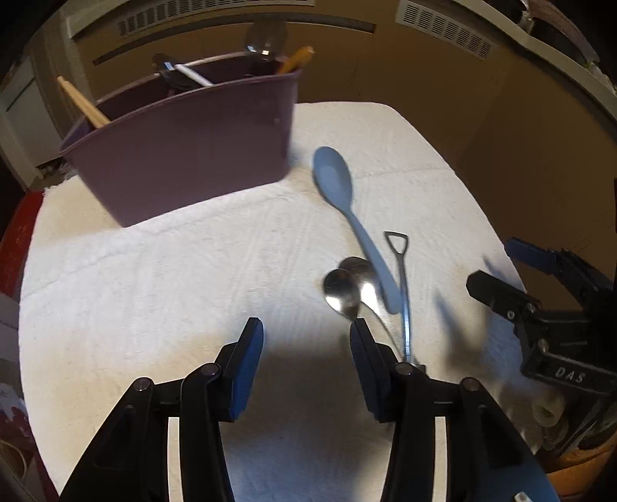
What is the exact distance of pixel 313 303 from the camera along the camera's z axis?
0.568 ft

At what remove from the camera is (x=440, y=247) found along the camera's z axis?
20.8 cm

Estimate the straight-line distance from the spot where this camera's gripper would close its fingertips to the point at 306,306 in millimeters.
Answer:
41

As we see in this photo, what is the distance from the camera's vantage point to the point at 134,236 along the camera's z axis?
180 mm

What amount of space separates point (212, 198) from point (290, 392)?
0.178 metres

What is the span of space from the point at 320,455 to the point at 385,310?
0.121m

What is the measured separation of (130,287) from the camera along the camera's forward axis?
16.1 centimetres

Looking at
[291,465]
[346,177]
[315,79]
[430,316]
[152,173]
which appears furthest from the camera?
[315,79]

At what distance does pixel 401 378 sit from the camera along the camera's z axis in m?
0.068

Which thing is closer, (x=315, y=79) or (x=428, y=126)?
(x=315, y=79)

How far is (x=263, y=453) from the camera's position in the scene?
0.123 m

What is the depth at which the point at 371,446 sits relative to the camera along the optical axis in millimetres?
129

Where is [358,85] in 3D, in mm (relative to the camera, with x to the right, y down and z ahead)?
(144, -493, 517)

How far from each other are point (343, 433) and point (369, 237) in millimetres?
159

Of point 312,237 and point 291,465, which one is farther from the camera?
point 312,237

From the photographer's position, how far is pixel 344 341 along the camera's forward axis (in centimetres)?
16.3

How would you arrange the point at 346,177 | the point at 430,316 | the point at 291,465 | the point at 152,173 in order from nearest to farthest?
the point at 291,465, the point at 152,173, the point at 430,316, the point at 346,177

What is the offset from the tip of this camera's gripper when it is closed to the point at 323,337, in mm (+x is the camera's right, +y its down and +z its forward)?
(12, 18, 33)

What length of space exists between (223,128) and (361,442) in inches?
9.62

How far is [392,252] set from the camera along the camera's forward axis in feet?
0.652

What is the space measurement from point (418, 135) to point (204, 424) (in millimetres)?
392

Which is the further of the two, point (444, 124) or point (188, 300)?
point (444, 124)

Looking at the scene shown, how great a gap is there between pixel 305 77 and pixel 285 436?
73.1 cm

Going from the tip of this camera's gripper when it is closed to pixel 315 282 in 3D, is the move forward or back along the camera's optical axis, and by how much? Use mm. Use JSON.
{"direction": "forward", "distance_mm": 50}

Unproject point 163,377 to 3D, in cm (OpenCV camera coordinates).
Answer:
(-10.6, 8.4, 13.6)

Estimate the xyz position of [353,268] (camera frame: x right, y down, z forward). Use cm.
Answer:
(3.7, 0.4, 18.8)

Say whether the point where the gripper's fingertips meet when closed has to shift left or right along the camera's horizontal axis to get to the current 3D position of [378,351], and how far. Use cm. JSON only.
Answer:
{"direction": "right", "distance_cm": 2.8}
